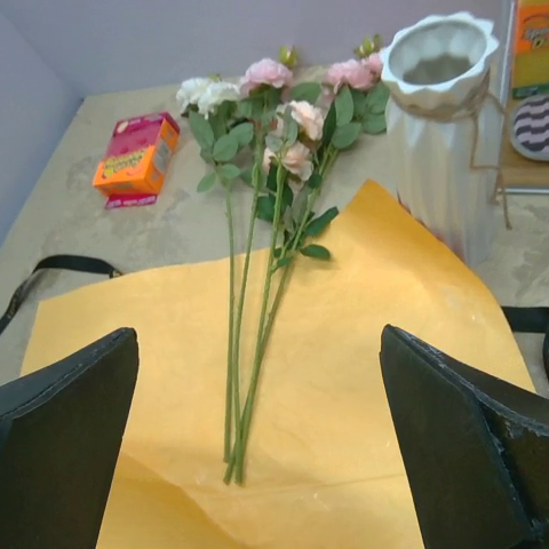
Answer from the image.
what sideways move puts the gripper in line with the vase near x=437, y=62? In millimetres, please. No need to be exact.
right 123 mm

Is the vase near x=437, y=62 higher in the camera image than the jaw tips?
yes

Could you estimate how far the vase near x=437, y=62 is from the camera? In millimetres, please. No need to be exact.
approx. 311 mm

